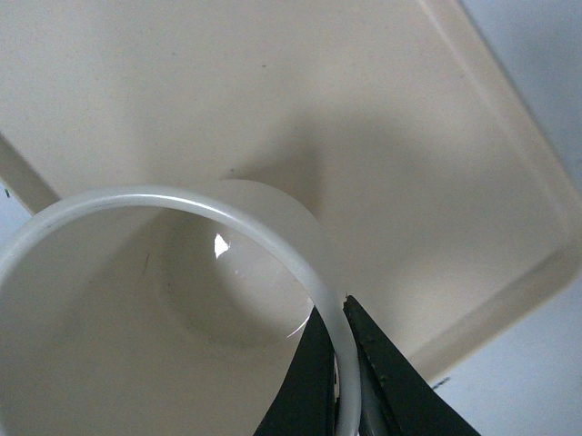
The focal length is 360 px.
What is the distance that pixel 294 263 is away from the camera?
0.08 meters

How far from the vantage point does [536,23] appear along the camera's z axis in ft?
0.58

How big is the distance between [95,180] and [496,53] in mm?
211

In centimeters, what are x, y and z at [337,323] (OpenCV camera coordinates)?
(1.0, 2.2, 7.9)

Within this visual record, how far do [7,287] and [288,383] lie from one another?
6.7 centimetres

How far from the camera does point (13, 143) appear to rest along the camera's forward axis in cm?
17.8

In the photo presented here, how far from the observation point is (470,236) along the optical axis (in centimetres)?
19.1

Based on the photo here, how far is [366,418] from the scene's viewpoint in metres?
0.07

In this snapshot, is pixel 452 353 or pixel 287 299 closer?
pixel 287 299

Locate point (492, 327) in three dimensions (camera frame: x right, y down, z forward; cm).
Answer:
(11.1, 5.8, 19.7)

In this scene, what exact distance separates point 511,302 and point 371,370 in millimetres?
160

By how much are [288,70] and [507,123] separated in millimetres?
114

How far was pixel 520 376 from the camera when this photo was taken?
205 mm

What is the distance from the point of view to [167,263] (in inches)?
6.67

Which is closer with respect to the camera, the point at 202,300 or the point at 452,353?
the point at 202,300

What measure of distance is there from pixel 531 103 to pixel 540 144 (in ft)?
0.07

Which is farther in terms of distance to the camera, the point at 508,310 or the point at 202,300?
the point at 508,310

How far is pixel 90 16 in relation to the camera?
172mm

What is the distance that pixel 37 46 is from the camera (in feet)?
0.57

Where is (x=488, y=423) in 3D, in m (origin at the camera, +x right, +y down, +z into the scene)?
(0.115, 0.118, 0.209)

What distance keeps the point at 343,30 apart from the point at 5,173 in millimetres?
179
